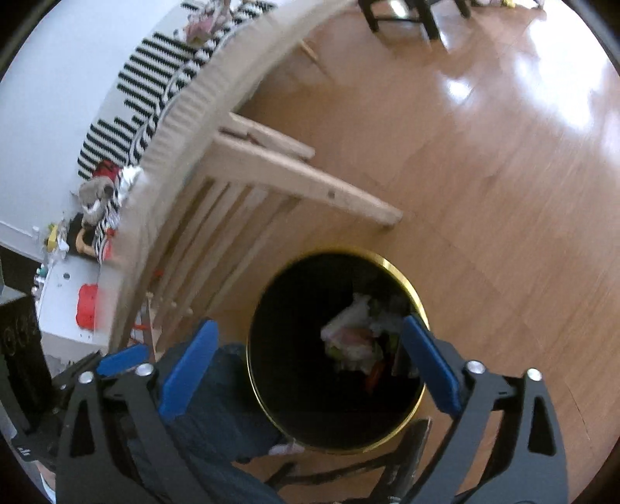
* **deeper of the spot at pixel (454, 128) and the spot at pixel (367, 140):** The spot at pixel (367, 140)
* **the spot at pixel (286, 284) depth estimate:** 324 mm
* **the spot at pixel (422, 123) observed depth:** 547 mm
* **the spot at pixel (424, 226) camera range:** 502 mm
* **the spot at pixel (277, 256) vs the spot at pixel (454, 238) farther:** The spot at pixel (277, 256)
